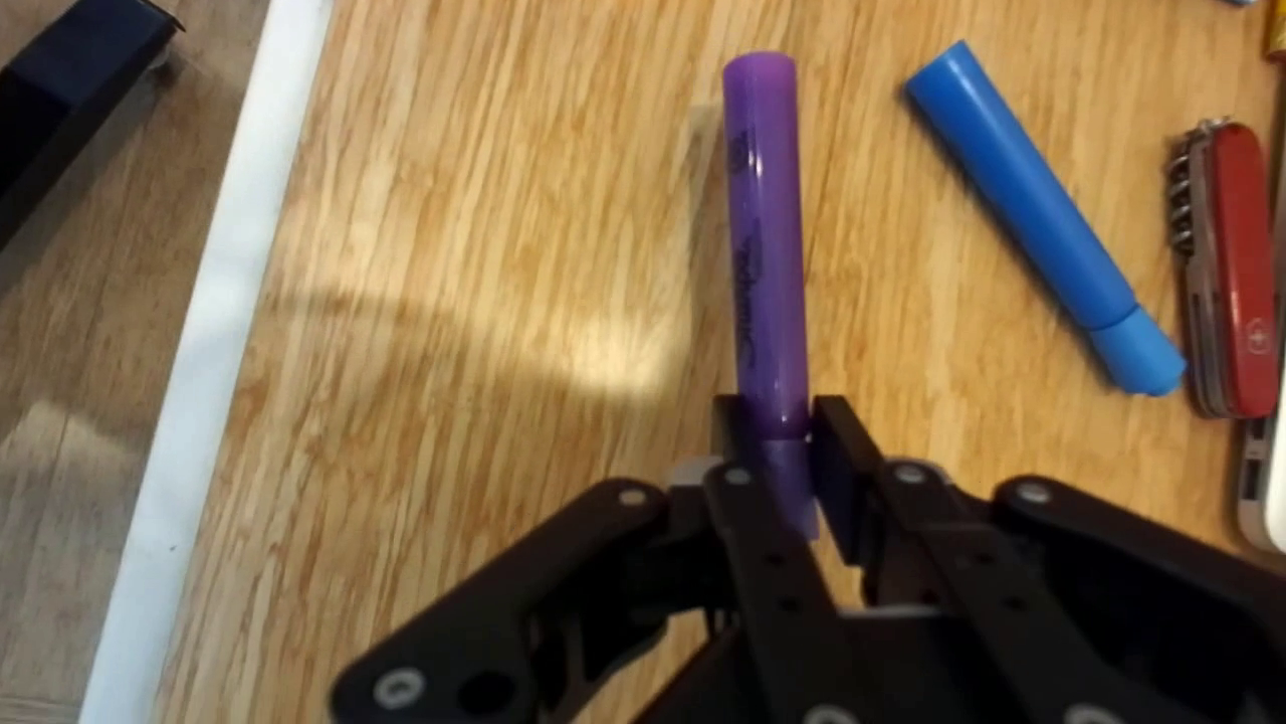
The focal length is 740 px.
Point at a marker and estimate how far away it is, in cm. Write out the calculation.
Position in the image: (769, 241)
Endpoints: (734, 298), (803, 294)
Size in pixels = √((803 - 734)² + (298 - 294)²) = 69 px
Physical size ≈ 1.6 cm
Distance = focal length · physical size / size in pixels = 740 · 1.6 / 69 = 17.2 cm
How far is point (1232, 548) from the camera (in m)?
0.24
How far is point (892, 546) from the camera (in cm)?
11.2
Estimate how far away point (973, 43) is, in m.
0.23
